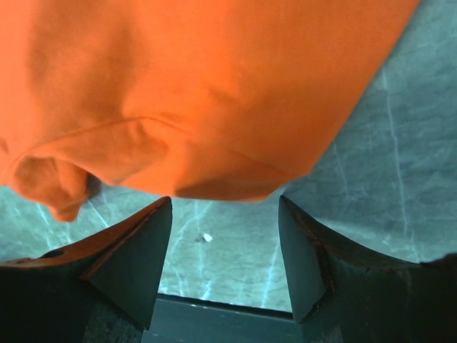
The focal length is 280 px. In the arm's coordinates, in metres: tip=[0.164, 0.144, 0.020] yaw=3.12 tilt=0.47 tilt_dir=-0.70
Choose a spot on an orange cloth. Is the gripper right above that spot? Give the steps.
Orange cloth: pixel (202, 99)
Where the gripper would land: (227, 199)
Error right in the image ~ -0.009 m
Error up in the image ~ 0.056 m
Image right, in the arm's axes = (cos(yaw), sin(yaw)) = (cos(3.12), sin(3.12)) = (-1.000, 0.022)
Image up, in the arm's axes = (-sin(yaw), cos(yaw)) = (-0.022, -1.000)
Move = error right * image right + error up * image up = -0.009 * (-1.000, 0.022) + 0.056 * (-0.022, -1.000) = (0.008, -0.056) m
Target = tip + move = (0.164, 0.144) + (0.008, -0.056) = (0.172, 0.088) m
Length of the move = sqrt(0.008**2 + (-0.056)**2) = 0.057 m
Lined up (within 0.02 m)? 0.057 >= 0.02, so no
